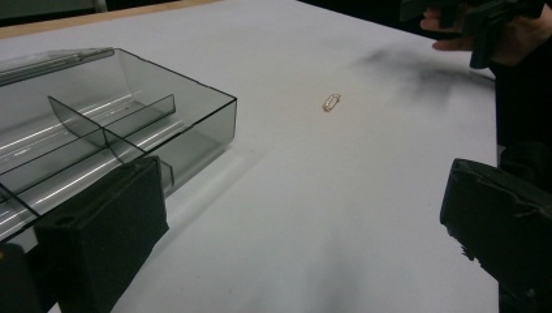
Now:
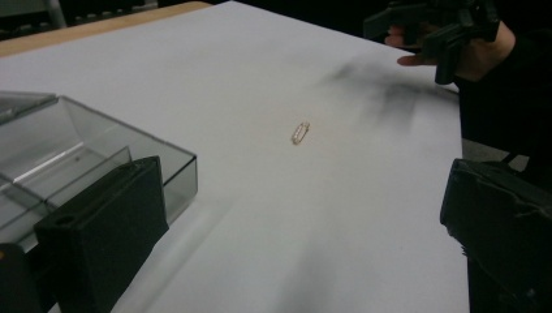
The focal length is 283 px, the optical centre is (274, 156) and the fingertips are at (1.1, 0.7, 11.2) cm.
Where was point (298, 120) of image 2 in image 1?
[330, 92]
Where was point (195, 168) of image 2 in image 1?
[235, 110]
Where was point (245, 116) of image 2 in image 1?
[279, 85]
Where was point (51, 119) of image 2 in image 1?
[106, 73]
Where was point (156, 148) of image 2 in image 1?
[200, 91]
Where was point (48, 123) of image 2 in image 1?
[102, 78]
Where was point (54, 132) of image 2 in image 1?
[106, 86]
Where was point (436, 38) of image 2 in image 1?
[478, 14]
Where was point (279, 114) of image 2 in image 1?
[311, 86]
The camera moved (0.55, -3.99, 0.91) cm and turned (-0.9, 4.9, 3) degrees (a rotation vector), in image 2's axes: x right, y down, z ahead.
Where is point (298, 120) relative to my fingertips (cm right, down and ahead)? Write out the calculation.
Same point in image 1: (330, 92)
Lens distortion: small
With the camera's turn undone = (330, 92) rotated by (0.9, -4.9, -3) degrees = (302, 86)
Parallax in y = 86 - 120 = -34 px
Pixels from centre = 86 - 156 = -70 px
Depth = (focal length * move down - pixels from centre * move ahead) / parallax = (283 * (-3.99) - (-70) * 0.91) / (-34) = (-1129.17 - (-63.7)) / (-34) = -1065.47 / (-34) = 31.3 cm
Right of the camera = (x - centre x) * depth / focal length = (298 - 274) * 31.3 / 283 = 2.7 cm
Down from the camera = (y - centre y) * depth / focal length = (120 - 156) * 31.3 / 283 = -4.0 cm
From the fingertips = (right, down, depth) - fingertips = (2.7, -4.0, 31.3) - (1.1, 0.7, 11.2) = (1.6, -4.7, 20.1) cm
Between the fingers? no
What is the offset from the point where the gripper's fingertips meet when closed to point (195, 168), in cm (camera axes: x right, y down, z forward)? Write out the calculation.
Same point in image 1: (235, 110)
Lens distortion: small
With the camera's turn undone = (235, 110) rotated by (0.9, -4.9, -3) degrees = (207, 107)
Parallax in y = 107 - 168 = -61 px
Pixels from centre = 107 - 156 = -49 px
Depth = (focal length * move down - pixels from centre * move ahead) / parallax = (283 * (-3.99) - (-49) * 0.91) / (-61) = (-1129.17 - (-44.59)) / (-61) = -1084.58 / (-61) = 17.8 cm
Right of the camera = (x - centre x) * depth / focal length = (195 - 274) * 17.8 / 283 = -5.0 cm
Down from the camera = (y - centre y) * depth / focal length = (168 - 156) * 17.8 / 283 = 0.8 cm
From the fingertips = (right, down, depth) - fingertips = (-5.0, 0.8, 17.8) - (1.1, 0.7, 11.2) = (-6.1, 0.1, 6.6) cm
Between the fingers? no
